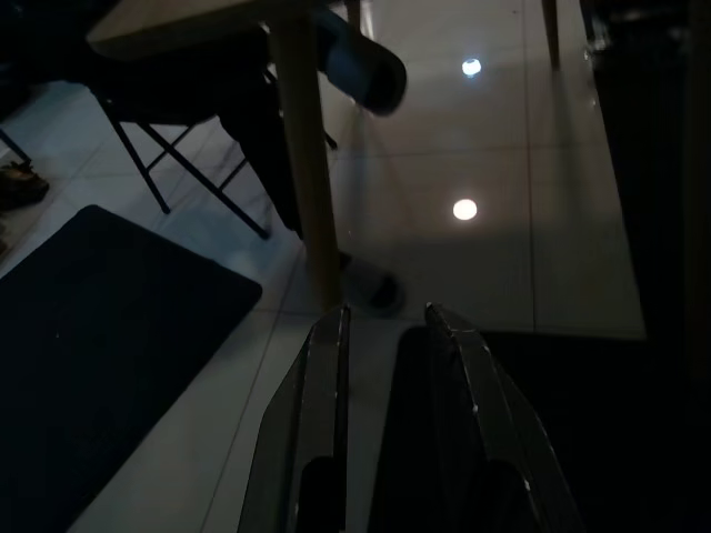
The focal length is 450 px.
[request] Say the depth of point (344, 327). In centimetres, please. Roughly is fine.
[reply] 10
[request] Say the depth of point (167, 390). In centimetres, please. Roughly is fine.
[reply] 94
[request] Say the depth of point (411, 298). In centimetres, please. Roughly is fine.
[reply] 96
